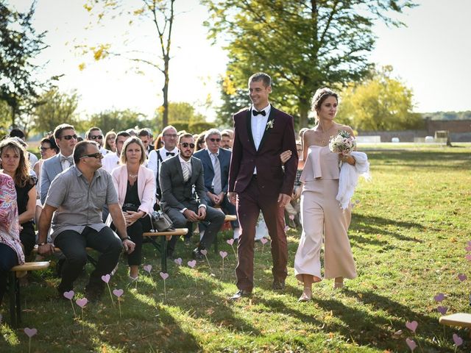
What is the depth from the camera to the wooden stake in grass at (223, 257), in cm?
807.8
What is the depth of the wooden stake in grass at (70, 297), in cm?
598.4
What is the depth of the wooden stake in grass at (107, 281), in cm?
647.7
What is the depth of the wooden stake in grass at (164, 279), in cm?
735.9
